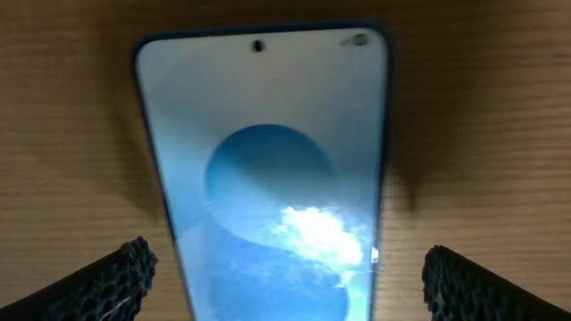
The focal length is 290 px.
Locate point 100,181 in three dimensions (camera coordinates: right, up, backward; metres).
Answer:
(-0.068, -0.008, -0.105)

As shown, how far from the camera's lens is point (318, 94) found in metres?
0.087

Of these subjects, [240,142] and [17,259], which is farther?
[17,259]

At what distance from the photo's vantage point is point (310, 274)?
111 millimetres

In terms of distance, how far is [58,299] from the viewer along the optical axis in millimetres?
63

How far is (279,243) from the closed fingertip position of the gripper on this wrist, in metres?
0.011

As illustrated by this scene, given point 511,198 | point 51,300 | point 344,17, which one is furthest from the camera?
point 511,198

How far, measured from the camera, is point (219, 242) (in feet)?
0.347

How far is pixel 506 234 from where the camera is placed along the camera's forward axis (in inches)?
4.43

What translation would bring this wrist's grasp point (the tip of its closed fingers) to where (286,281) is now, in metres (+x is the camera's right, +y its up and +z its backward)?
(0.001, -0.013, -0.017)

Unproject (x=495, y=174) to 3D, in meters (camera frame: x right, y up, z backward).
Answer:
(0.075, -0.005, -0.103)

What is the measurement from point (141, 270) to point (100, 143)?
4.6 cm

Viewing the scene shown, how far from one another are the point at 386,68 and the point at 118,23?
0.081 meters

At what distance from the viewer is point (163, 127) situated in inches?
3.55

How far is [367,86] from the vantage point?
0.086 m

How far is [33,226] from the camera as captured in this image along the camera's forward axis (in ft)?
0.368

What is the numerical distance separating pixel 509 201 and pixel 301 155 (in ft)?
0.269

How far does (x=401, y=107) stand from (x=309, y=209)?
4.6cm

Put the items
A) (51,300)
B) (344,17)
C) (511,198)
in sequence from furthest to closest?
(511,198)
(344,17)
(51,300)

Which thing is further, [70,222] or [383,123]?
[70,222]

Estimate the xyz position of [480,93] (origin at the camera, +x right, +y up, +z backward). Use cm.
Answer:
(6.2, 2.2, -9.3)

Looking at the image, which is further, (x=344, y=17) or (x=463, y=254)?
(x=463, y=254)

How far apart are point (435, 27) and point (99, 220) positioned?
13.5 centimetres

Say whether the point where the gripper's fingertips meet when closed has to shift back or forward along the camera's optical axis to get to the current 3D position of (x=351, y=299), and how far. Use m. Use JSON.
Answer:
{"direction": "forward", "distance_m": 0.021}

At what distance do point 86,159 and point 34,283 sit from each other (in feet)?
0.223

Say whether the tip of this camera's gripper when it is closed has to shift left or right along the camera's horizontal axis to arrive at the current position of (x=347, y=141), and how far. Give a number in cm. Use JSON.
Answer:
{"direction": "right", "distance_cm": 2.0}

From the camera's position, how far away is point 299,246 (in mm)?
106
